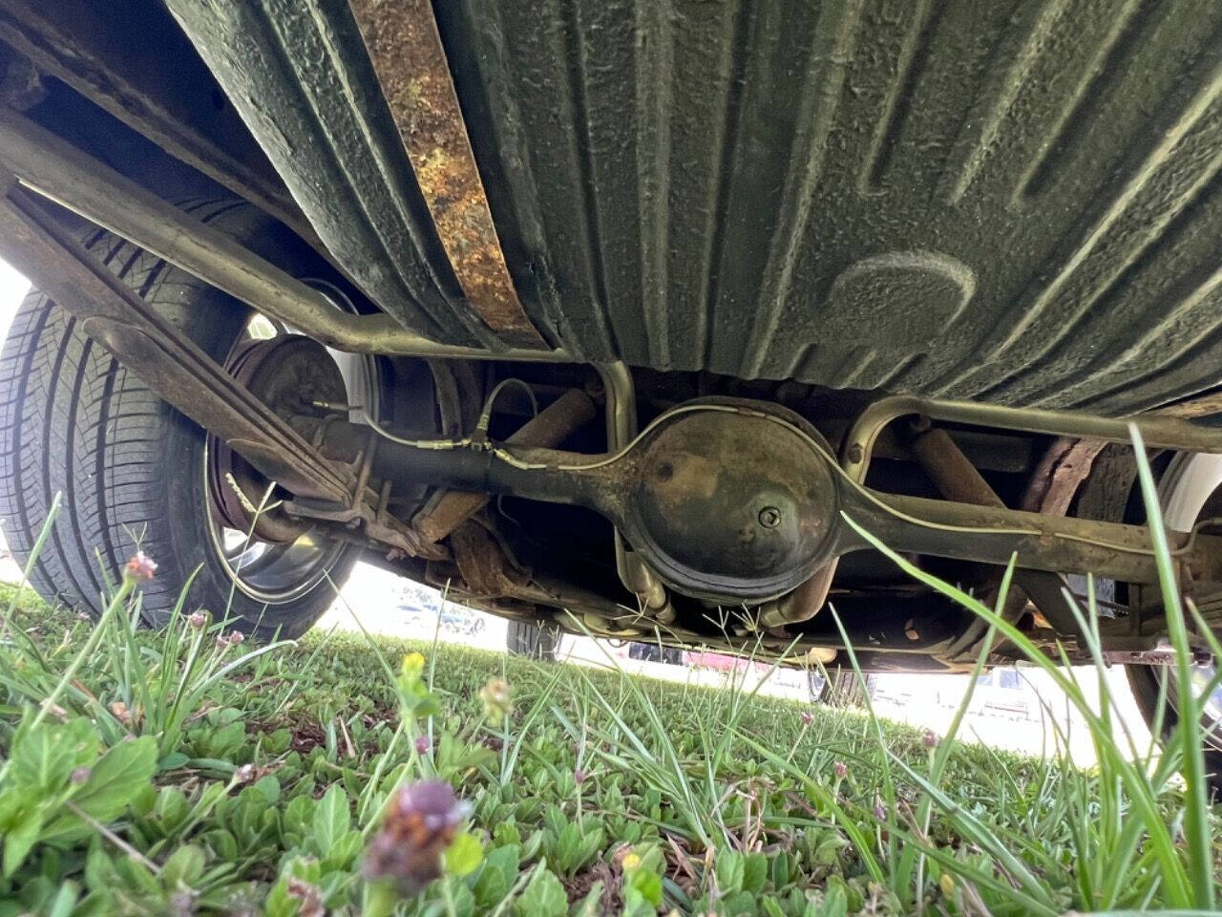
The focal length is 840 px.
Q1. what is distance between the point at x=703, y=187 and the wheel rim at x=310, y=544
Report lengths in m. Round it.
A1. Approx. 0.98 meters

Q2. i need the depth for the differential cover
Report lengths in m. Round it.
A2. Approx. 0.92 meters

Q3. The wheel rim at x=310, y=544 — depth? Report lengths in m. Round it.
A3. Approx. 1.31 meters

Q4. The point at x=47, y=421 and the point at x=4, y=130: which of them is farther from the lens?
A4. The point at x=47, y=421

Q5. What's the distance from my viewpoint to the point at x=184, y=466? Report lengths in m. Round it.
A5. Approx. 0.95 meters

